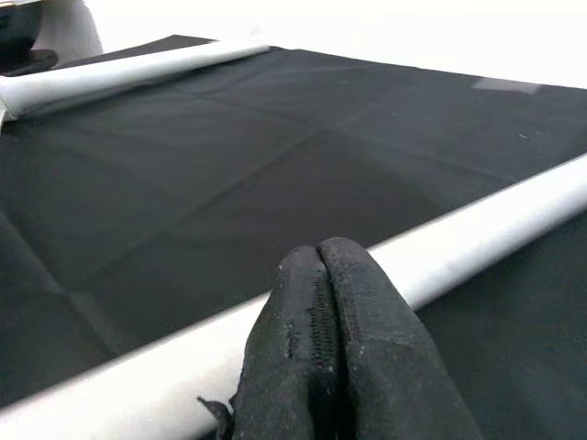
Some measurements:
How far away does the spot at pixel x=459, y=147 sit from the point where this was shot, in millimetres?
433 millimetres
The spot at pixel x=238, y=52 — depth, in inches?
31.9 inches
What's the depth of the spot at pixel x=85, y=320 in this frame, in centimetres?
25.9 centimetres
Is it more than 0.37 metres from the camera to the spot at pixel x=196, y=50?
yes
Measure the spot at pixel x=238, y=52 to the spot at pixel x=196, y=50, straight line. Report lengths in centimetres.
9.2 centimetres
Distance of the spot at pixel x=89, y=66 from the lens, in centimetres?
64.1 centimetres
